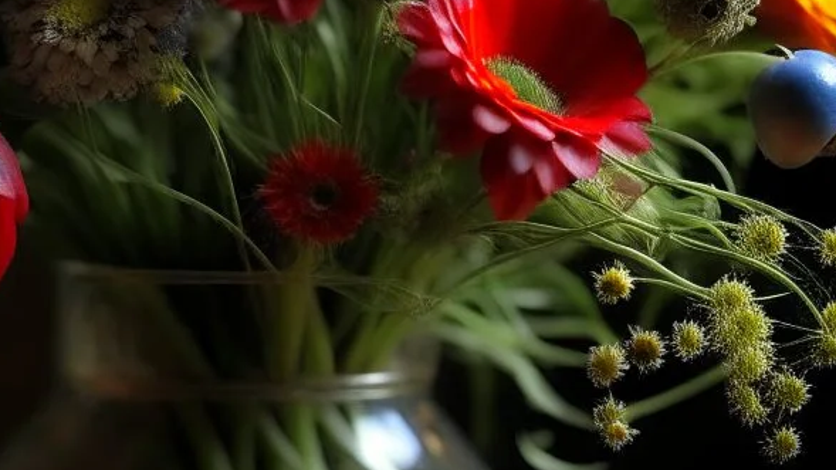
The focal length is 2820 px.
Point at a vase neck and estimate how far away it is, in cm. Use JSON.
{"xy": [230, 338], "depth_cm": 84.6}
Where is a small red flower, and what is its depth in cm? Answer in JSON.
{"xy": [525, 78], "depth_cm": 73.0}
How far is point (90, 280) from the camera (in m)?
0.86
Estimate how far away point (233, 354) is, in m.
0.85
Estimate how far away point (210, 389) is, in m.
0.84
